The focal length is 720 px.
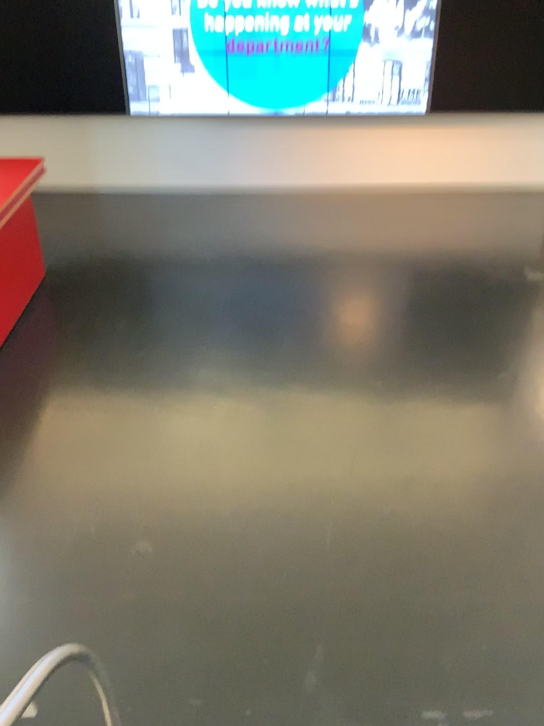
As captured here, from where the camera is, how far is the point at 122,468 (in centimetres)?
417

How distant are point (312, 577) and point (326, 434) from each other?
1.15 m

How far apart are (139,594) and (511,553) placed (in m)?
1.83

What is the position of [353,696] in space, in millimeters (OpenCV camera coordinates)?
(333, 1358, 2942)

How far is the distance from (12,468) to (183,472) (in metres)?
0.98

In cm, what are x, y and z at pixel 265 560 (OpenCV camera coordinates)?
(-3, 98, 358)

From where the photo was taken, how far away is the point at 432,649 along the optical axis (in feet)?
10.3

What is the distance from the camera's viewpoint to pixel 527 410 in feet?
15.3

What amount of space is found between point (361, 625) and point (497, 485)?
1268mm

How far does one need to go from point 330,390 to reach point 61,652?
3370mm

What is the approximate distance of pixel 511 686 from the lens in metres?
2.99

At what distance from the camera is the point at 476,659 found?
3105 millimetres

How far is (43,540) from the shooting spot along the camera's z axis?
3.69 metres

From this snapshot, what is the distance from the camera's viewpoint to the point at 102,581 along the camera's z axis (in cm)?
346

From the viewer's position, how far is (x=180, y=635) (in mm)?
3195

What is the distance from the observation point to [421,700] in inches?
115

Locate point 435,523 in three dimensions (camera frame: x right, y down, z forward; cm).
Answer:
(86, 84, 380)
